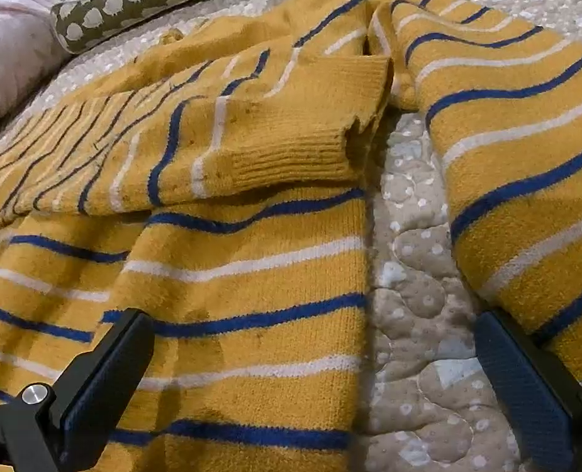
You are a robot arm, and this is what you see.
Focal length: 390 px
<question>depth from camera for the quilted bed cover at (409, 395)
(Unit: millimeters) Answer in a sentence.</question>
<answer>The quilted bed cover at (409, 395) sits 104 mm from the camera.</answer>
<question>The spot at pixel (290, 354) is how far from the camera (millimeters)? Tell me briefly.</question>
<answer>The spot at pixel (290, 354) sits 113 mm from the camera.</answer>
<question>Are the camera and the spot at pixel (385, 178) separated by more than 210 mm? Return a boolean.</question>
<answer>false</answer>
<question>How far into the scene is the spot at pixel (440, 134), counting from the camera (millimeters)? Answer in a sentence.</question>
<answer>In camera coordinates, the spot at pixel (440, 134) has a depth of 125 mm.</answer>
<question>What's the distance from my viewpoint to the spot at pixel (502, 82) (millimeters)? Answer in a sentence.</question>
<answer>The spot at pixel (502, 82) has a depth from the camera of 132 mm.</answer>
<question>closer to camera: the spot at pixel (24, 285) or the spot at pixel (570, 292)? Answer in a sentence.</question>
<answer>Checking the spot at pixel (24, 285) against the spot at pixel (570, 292), the one with less depth is the spot at pixel (570, 292).</answer>
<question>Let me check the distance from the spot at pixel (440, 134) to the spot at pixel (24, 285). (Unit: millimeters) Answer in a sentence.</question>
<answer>The distance of the spot at pixel (440, 134) from the spot at pixel (24, 285) is about 198 mm.</answer>
